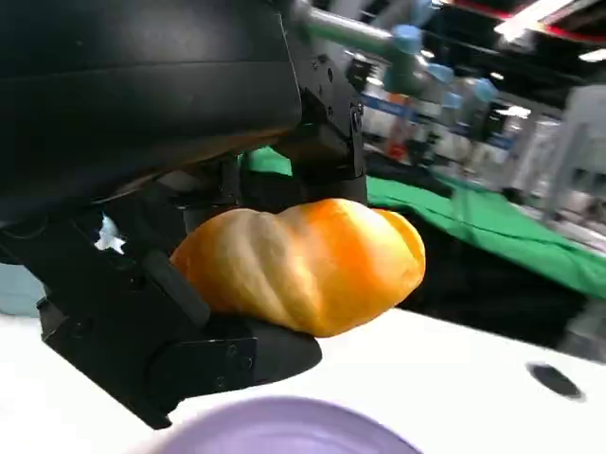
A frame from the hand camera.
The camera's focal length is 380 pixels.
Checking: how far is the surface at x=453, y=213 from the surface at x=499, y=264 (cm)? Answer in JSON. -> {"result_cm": 13.2}
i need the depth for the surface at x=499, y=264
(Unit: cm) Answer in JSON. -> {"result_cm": 67.6}
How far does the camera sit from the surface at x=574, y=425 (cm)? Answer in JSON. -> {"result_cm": 36.9}
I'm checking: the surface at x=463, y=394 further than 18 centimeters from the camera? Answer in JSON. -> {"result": true}
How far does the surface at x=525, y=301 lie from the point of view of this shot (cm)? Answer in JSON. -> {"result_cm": 67.7}
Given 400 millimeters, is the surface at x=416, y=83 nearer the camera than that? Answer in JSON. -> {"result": false}
